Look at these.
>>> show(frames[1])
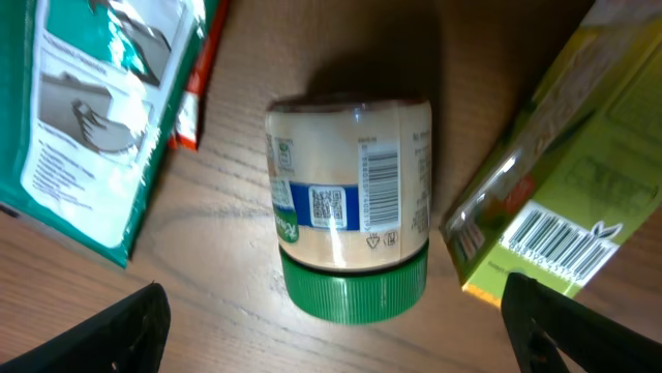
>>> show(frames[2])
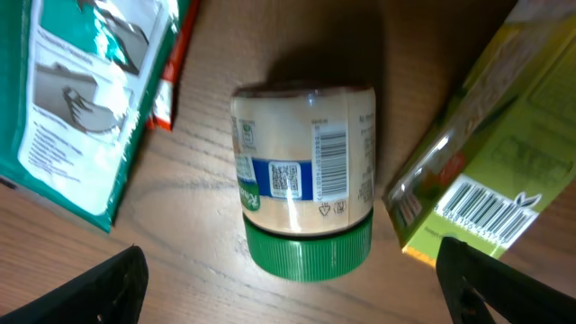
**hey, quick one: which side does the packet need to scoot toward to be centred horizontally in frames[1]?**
right

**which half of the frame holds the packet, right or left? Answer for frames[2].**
left

